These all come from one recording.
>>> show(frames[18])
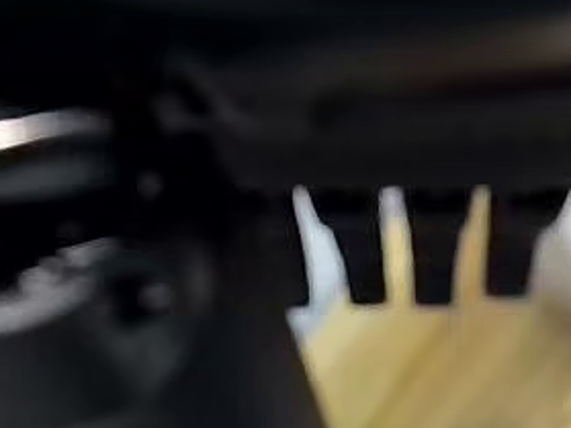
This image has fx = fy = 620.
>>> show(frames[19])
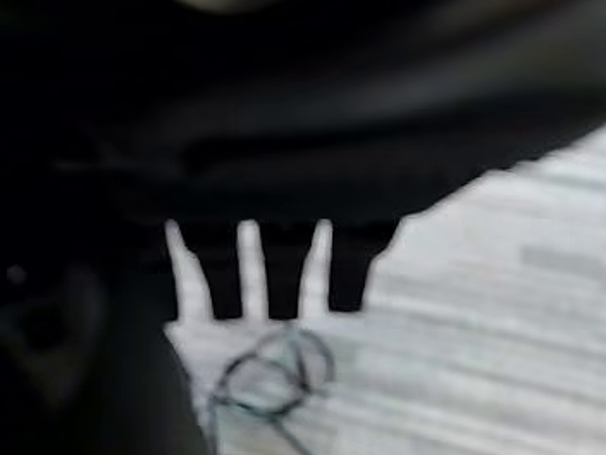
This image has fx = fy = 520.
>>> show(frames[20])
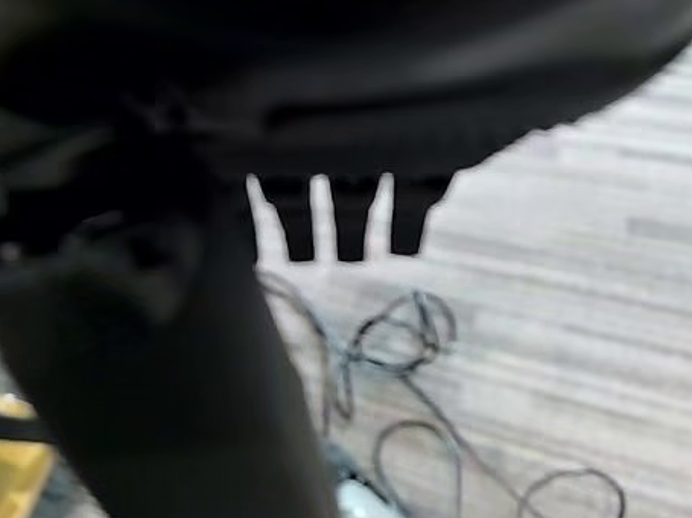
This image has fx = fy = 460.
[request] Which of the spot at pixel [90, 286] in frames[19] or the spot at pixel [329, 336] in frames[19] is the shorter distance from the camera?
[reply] the spot at pixel [90, 286] in frames[19]
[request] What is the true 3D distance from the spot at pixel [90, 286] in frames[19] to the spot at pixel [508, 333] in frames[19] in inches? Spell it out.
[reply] twenty-three inches
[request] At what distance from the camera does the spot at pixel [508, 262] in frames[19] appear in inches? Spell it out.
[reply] twenty-five inches
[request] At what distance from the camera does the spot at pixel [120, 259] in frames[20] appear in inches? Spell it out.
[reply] three inches
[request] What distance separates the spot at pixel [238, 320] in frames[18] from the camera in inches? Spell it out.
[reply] three inches
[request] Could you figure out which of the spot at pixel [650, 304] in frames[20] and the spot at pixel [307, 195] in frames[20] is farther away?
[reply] the spot at pixel [650, 304] in frames[20]
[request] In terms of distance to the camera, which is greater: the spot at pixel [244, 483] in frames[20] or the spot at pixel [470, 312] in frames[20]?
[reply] the spot at pixel [470, 312] in frames[20]
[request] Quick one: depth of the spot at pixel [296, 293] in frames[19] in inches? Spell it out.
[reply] five inches
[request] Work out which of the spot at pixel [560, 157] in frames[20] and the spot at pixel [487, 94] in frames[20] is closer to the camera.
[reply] the spot at pixel [487, 94] in frames[20]
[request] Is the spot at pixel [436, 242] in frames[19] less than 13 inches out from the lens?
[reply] nope
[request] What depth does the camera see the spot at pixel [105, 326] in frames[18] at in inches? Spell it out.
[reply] three inches
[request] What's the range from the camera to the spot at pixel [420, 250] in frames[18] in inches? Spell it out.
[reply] four inches
